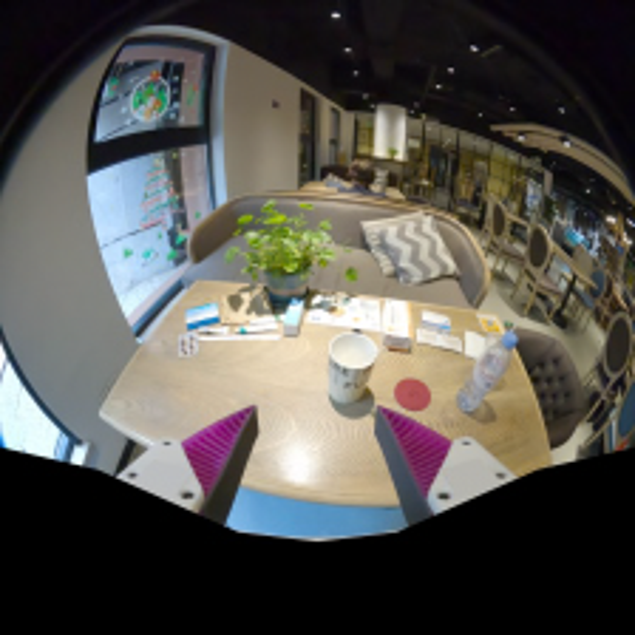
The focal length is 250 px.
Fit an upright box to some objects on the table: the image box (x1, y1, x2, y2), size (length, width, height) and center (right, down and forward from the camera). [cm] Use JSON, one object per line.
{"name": "white cup", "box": [329, 332, 380, 403], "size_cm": [9.2, 9.1, 13.2], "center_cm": [6.8, 10.9, 48.7]}

